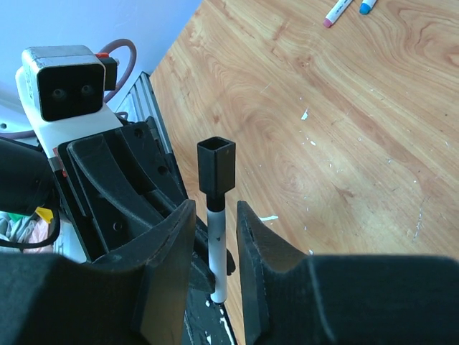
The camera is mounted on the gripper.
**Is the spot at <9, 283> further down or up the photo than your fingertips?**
down

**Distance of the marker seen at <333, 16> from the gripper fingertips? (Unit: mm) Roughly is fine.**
334 mm

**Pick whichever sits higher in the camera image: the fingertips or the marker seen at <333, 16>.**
the marker seen at <333, 16>

